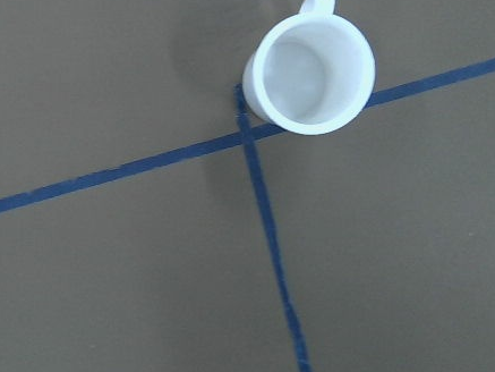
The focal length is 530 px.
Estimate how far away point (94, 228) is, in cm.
39.3
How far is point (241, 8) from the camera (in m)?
0.393
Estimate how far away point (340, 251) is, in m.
0.405
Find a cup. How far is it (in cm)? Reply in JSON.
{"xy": [308, 78], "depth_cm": 39.1}
